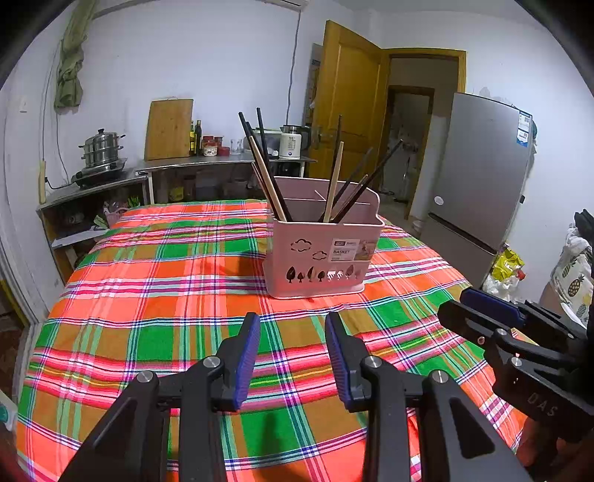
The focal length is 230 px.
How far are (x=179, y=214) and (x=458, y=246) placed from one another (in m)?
1.294

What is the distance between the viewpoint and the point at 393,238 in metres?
0.502

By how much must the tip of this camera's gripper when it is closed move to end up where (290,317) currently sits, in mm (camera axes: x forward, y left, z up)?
(143, 4, -36)

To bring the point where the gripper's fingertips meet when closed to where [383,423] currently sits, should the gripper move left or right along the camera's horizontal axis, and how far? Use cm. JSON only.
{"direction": "right", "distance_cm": 2.5}

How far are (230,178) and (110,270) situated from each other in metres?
1.474

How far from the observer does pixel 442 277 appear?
1.237 feet

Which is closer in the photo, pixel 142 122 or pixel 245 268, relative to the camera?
pixel 245 268

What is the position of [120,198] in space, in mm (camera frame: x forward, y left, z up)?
(976, 977, 341)

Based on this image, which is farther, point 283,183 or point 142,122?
point 142,122

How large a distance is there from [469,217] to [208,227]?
4.015 ft

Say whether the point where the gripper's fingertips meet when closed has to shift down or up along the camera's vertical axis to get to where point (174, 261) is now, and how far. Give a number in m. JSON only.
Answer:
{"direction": "up", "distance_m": 0.032}

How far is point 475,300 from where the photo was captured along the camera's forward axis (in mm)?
135

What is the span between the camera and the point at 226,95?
1.328 metres

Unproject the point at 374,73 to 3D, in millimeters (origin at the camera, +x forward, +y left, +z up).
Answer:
(1441, -719, 1673)

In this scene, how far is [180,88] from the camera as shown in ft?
3.665

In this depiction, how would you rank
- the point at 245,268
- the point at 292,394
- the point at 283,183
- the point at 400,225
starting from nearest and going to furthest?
1. the point at 292,394
2. the point at 283,183
3. the point at 245,268
4. the point at 400,225

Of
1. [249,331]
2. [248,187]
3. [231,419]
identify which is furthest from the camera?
[248,187]

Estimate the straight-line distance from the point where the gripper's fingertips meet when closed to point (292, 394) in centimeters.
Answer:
10.9

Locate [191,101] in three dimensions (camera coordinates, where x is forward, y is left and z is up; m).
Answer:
(1.180, 0.715, 1.096)

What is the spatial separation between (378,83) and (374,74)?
11.0cm

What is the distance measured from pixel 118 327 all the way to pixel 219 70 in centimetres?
180.7

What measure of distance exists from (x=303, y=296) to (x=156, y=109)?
5.389ft

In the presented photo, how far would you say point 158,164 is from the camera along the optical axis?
1.082m

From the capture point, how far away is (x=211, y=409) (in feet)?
0.184

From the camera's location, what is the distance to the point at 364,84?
4.830ft

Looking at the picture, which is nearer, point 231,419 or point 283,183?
point 231,419

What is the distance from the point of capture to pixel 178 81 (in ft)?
3.533
